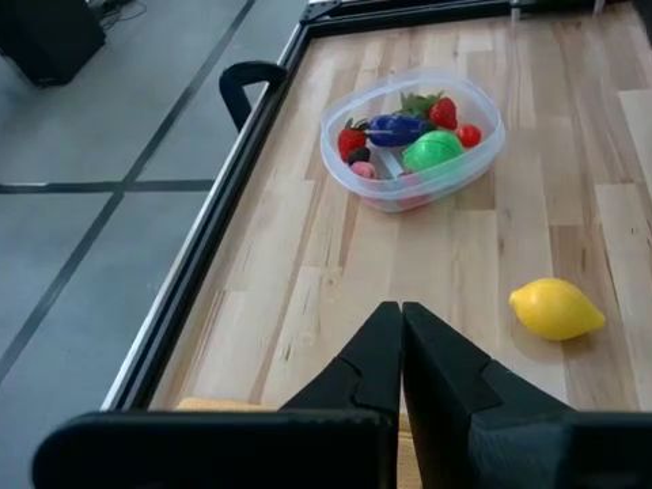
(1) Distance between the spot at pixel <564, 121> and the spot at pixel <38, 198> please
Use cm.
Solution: 247.3
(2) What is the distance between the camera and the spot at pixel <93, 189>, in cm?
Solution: 221.6
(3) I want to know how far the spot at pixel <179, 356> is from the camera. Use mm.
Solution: 392
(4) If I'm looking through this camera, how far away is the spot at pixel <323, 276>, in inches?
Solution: 16.0
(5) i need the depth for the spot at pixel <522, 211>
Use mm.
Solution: 392
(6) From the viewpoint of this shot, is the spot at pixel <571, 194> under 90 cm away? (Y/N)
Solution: Y.
